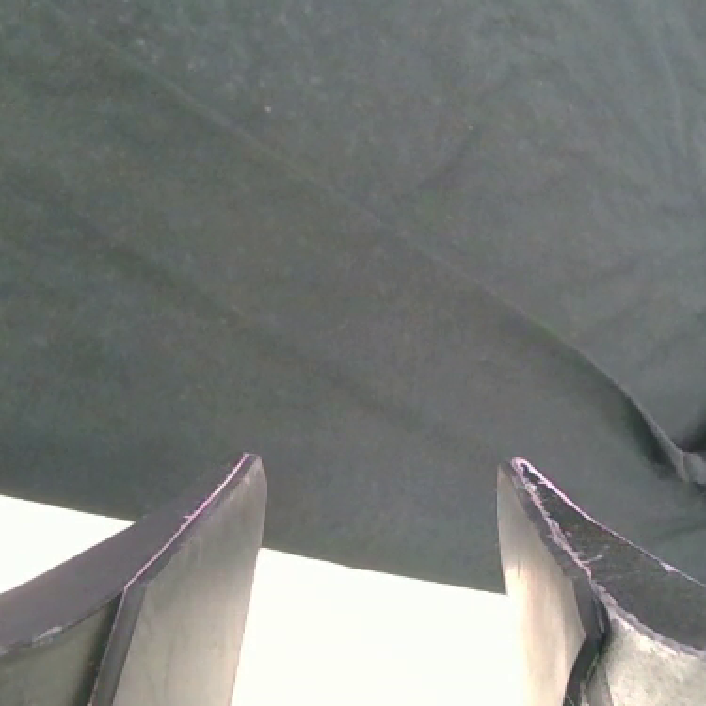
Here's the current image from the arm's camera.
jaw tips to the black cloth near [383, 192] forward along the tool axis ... 6.2 inches
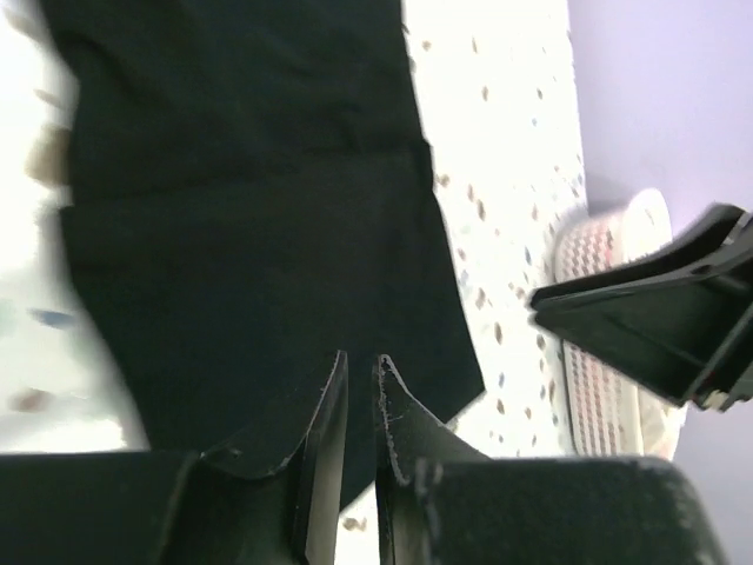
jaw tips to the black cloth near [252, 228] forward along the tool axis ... 3.9 inches
